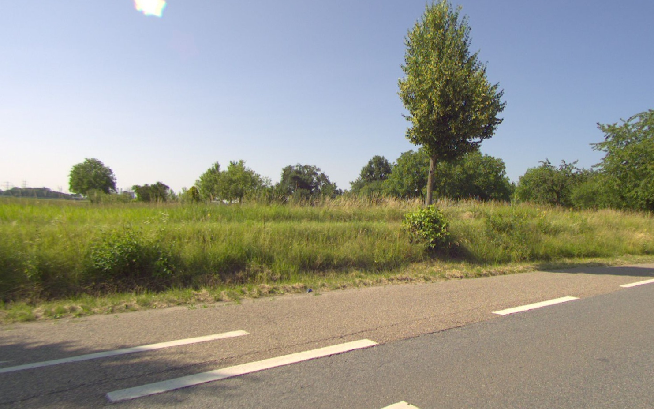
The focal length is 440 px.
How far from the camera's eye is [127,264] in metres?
9.53

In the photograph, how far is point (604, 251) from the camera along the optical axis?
2011 cm

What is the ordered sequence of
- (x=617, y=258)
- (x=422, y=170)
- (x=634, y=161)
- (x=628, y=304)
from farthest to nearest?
(x=422, y=170) → (x=634, y=161) → (x=617, y=258) → (x=628, y=304)

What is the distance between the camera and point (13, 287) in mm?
8330

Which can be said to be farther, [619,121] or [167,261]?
[619,121]

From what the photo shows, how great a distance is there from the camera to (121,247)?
31.1 ft

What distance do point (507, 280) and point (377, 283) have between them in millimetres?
3614

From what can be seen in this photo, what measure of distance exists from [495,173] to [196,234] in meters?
72.7

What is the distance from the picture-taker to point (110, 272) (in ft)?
30.7

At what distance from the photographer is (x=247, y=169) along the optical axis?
50555 mm

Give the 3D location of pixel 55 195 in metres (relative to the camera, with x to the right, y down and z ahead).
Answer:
(-8.59, -0.26, 14.45)

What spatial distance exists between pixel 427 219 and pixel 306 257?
4953mm

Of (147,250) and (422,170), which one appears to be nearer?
(147,250)

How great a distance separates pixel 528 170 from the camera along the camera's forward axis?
216ft

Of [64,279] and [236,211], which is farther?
[236,211]

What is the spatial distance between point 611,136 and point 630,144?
2.47 metres

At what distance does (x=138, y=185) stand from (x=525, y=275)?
56475 millimetres

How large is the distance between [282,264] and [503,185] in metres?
75.2

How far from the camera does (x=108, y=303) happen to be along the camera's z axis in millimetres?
7676

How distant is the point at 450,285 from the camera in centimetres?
1039

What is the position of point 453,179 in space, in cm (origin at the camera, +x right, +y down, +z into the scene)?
(1935, -361, 6619)

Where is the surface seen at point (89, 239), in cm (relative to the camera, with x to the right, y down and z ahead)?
(-511, 73, 974)

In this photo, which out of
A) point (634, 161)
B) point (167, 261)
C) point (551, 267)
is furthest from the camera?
point (634, 161)
